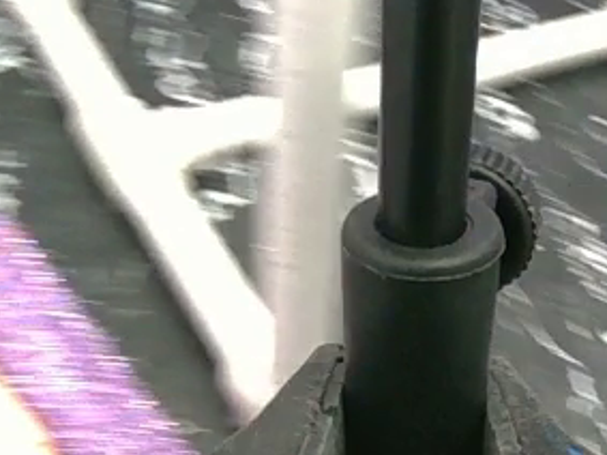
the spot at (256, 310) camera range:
40.8 cm
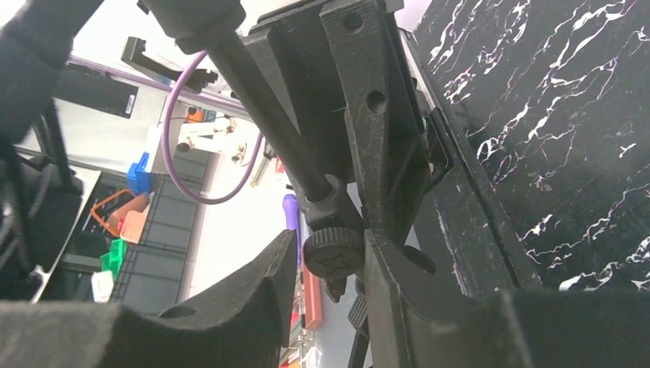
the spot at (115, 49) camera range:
80.8 cm
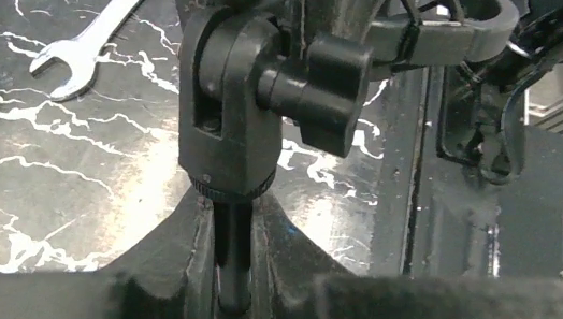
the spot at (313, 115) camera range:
8.0 cm
